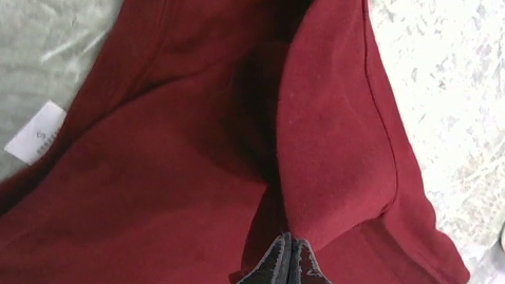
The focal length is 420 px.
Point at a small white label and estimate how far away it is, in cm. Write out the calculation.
Pixel: (37, 133)
Endpoints: (17, 157), (62, 109)
Span in the image = √((62 - 17)² + (157 - 109)²) = 66 px
Physical span ≈ 3.1 cm
Distance from the camera = focal length · physical span / span in the image = 420 · 3.1 / 66 = 19.7 cm
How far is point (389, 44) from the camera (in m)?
0.326
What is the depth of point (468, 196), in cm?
57.2
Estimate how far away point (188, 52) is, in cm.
21.6
